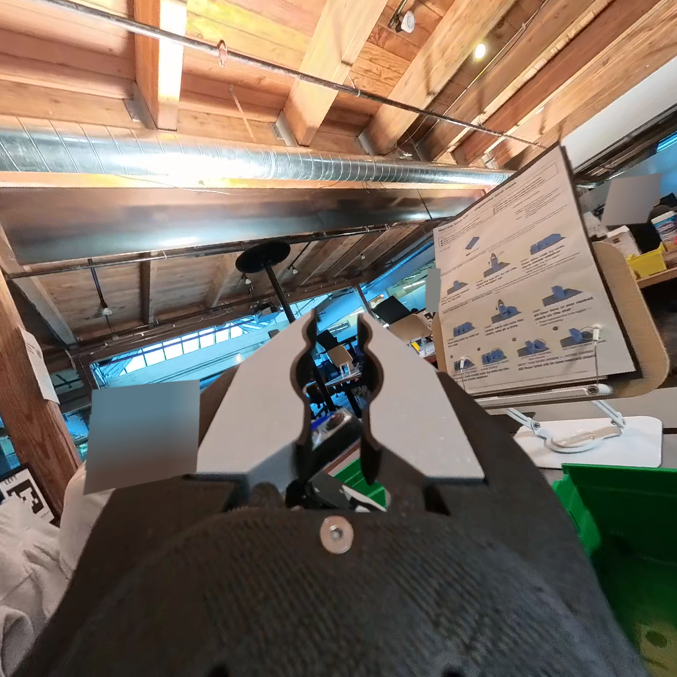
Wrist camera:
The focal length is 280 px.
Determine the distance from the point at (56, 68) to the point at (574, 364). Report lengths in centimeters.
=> 312.6 cm
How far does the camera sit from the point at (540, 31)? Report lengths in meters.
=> 3.080 m
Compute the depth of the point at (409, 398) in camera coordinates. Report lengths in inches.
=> 3.3 in
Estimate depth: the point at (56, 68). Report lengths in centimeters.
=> 182.4 cm
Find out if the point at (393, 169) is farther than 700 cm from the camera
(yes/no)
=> No
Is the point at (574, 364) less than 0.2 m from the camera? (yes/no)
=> No
